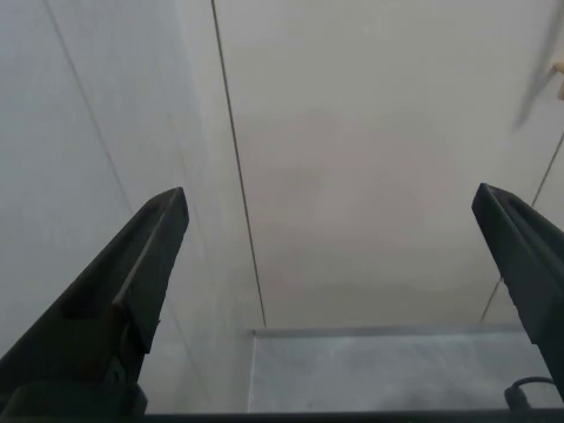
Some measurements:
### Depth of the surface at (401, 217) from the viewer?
roughly 51.9 centimeters

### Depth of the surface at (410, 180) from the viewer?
roughly 47.6 centimeters

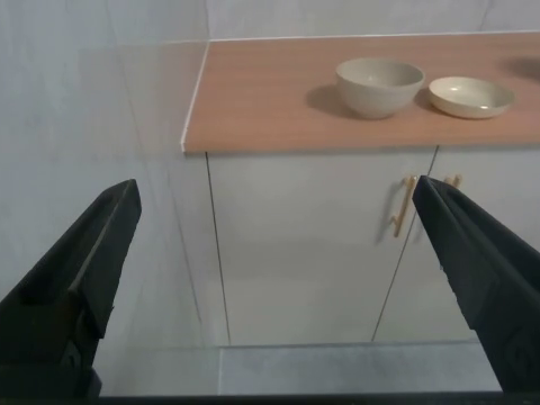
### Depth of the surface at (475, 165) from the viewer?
roughly 64.3 centimeters

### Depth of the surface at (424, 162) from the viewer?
roughly 62.4 centimeters

